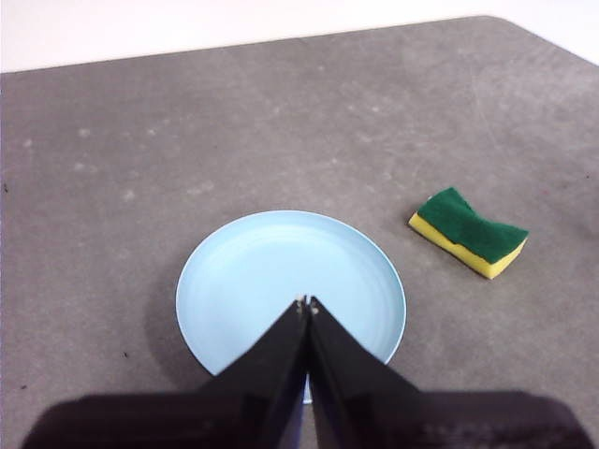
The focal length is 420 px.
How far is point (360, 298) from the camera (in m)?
0.40
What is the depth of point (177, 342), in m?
0.36
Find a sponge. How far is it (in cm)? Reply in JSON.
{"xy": [488, 245], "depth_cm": 43.5}
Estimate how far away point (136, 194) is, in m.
0.48
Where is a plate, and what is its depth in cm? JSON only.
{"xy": [265, 259], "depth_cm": 42.3}
